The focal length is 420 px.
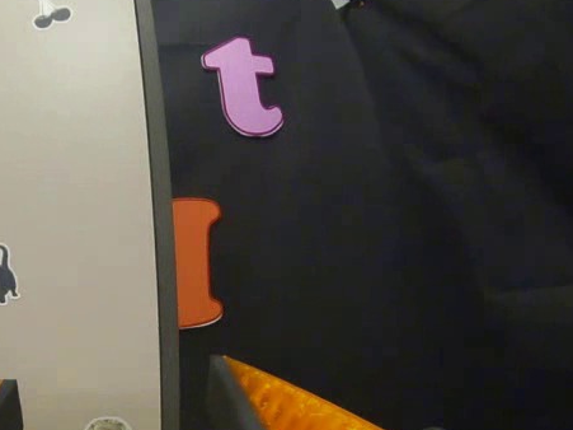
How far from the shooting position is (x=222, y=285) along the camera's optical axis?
2.939 feet

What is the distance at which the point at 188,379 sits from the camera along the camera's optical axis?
2.828 feet

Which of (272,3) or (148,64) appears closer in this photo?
(148,64)

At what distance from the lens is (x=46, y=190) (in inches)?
11.04

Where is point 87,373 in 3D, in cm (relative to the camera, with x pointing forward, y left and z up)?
(28.8, 15.4, -15.5)

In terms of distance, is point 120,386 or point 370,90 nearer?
point 120,386

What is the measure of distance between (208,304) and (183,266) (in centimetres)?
11.5

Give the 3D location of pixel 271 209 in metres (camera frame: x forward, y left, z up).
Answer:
(0.942, 0.035, 0.015)

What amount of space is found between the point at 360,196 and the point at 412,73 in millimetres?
379

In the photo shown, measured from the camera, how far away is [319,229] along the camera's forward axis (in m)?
0.978

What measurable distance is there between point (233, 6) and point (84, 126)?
0.852 m

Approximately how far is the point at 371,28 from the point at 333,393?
1080 mm

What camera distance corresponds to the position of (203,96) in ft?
2.952

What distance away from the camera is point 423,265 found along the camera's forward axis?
98.3cm

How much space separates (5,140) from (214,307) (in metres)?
0.696

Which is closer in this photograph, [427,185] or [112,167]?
[112,167]

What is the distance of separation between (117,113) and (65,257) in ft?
0.477

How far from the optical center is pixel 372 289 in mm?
1012

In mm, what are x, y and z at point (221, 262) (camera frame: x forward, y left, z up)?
(897, 142, -120)

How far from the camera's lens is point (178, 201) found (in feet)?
2.841

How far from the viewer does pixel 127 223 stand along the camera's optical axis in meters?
0.310
